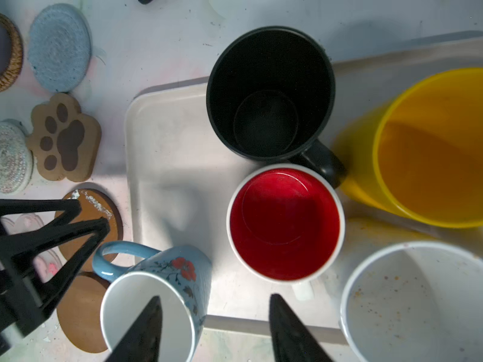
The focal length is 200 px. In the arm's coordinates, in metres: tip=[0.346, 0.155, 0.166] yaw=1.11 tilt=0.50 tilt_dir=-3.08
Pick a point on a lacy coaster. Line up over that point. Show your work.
Lacy coaster: at (6, 157)
Spot straight below the gripper: (234, 252)
Offset right in the picture ≈ -0.374 m
Offset up in the picture ≈ 0.091 m
Picture right, in the arm's axes = (cos(yaw), sin(yaw)) = (cos(1.11), sin(1.11)) = (0.445, 0.896)
Picture up, in the arm's axes = (-sin(yaw), cos(yaw)) = (-0.896, 0.445)
Move = offset right × picture right + offset up × picture up = -0.374 × (0.445, 0.896) + 0.091 × (-0.896, 0.445) = (-0.248, -0.295) m
Target = tip + move = (0.346, 0.155) + (-0.248, -0.295) = (0.098, -0.140) m
Length of the move = √((-0.248)² + (-0.295)²) = 0.385 m
Lined up to begin with (within 0.02 m)? 0.385 ≥ 0.02, so no
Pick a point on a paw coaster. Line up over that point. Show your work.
Paw coaster: at (65, 138)
Spot straight below the gripper: (234, 252)
Offset right in the picture ≈ -0.252 m
Offset up in the picture ≈ 0.113 m
Picture right, in the arm's axes = (cos(yaw), sin(yaw)) = (cos(1.11), sin(1.11)) = (0.445, 0.896)
Picture up, in the arm's axes = (-sin(yaw), cos(yaw)) = (-0.896, 0.445)
Move = offset right × picture right + offset up × picture up = -0.252 × (0.445, 0.896) + 0.113 × (-0.896, 0.445) = (-0.213, -0.176) m
Target = tip + move = (0.346, 0.155) + (-0.213, -0.176) = (0.133, -0.021) m
Length of the move = √((-0.213)² + (-0.176)²) = 0.276 m
Lined up to begin with (within 0.02 m)? 0.276 ≥ 0.02, so no
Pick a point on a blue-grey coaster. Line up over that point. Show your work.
Blue-grey coaster: at (59, 47)
Spot straight below the gripper: (234, 252)
Offset right in the picture ≈ -0.254 m
Offset up in the picture ≈ 0.230 m
Picture right, in the arm's axes = (cos(yaw), sin(yaw)) = (cos(1.11), sin(1.11)) = (0.445, 0.896)
Picture up, in the arm's axes = (-sin(yaw), cos(yaw)) = (-0.896, 0.445)
Move = offset right × picture right + offset up × picture up = -0.254 × (0.445, 0.896) + 0.230 × (-0.896, 0.445) = (-0.319, -0.125) m
Target = tip + move = (0.346, 0.155) + (-0.319, -0.125) = (0.027, 0.030) m
Length of the move = √((-0.319)² + (-0.125)²) = 0.343 m
Lined up to begin with (within 0.02 m)? 0.343 ≥ 0.02, so no
